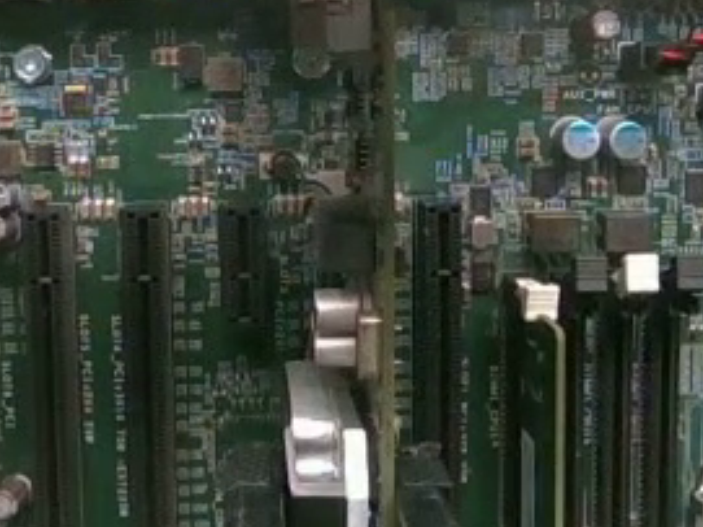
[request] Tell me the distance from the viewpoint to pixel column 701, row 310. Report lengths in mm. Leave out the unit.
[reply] 229
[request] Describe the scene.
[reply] A green circuit board fills the view, covered with small electronic components and long dark slots. On the right, a board stands in a slot with a white latch, near other slots. A blurry silver and white metal part and a vertical edge stand in front of the board near the middle.
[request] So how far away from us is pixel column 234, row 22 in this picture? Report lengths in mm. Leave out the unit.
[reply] 210
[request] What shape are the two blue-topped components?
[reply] Round, like short cylinders
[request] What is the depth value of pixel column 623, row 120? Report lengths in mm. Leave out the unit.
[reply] 217
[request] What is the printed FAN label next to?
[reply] The two blue-topped round components
